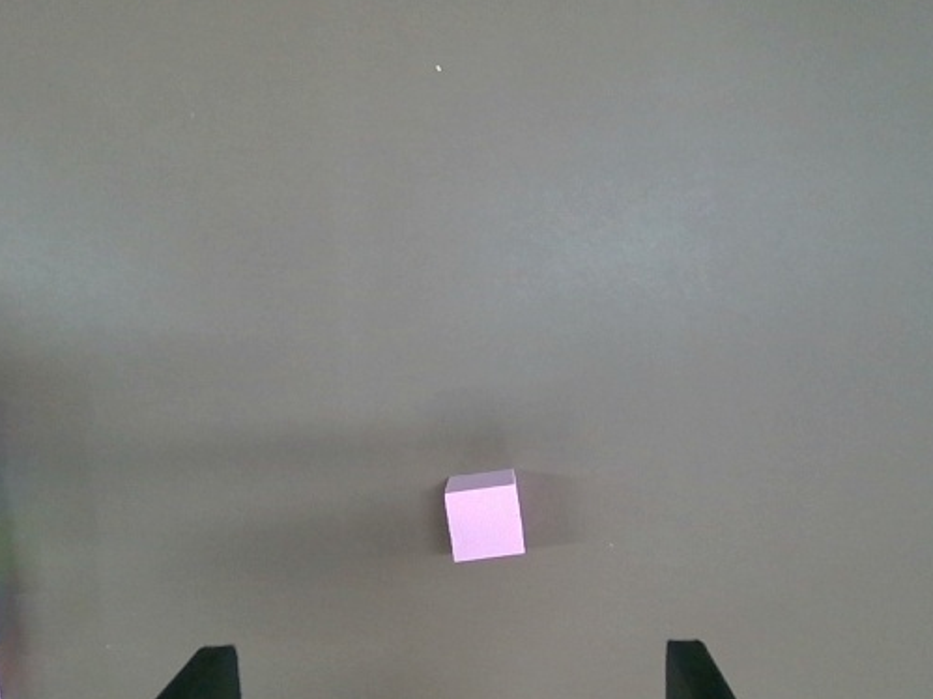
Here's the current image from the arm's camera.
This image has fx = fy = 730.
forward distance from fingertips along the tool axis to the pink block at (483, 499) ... 0.434 meters.
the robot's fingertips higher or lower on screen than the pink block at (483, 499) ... Lower.
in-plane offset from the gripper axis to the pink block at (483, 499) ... 0.001 meters left, 0.081 meters down.
